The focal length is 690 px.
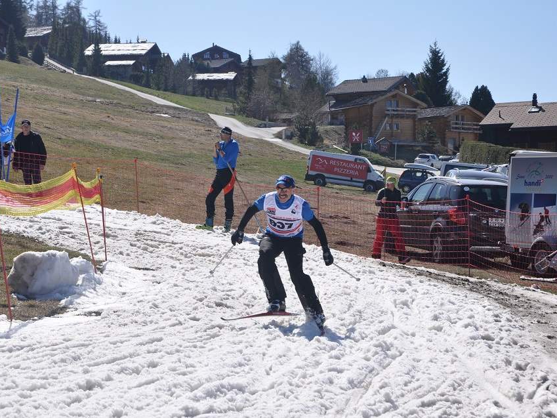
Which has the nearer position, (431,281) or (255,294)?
(255,294)

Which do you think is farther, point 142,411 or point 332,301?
point 332,301

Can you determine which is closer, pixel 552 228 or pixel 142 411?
pixel 142 411

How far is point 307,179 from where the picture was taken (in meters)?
36.7

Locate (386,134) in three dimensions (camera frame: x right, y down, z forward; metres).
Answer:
(11.41, -7.93, 73.36)

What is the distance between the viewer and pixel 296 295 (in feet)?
31.6

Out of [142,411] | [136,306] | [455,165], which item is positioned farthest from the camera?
[455,165]

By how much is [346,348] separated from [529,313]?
11.2 feet

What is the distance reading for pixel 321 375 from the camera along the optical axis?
6249 millimetres

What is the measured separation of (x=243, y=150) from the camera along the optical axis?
1809 inches

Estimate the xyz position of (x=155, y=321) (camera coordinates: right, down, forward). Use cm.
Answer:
(-137, 125, 766)

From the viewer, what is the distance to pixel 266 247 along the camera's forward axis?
8311 millimetres

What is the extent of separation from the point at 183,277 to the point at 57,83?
60.3 m

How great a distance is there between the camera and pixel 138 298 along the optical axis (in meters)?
8.67

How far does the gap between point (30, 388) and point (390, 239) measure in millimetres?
10017

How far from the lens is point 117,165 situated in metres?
25.2

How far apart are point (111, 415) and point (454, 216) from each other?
9.66 metres

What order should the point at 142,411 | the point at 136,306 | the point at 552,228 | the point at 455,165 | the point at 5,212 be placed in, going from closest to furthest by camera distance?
the point at 142,411
the point at 136,306
the point at 5,212
the point at 552,228
the point at 455,165

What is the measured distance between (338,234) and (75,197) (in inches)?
259

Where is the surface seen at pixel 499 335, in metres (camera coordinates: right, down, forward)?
(2.55, 1.46, 7.98)

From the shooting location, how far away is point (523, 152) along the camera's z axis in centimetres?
1332

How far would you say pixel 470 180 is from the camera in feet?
46.4

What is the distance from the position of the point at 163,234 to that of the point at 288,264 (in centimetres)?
583
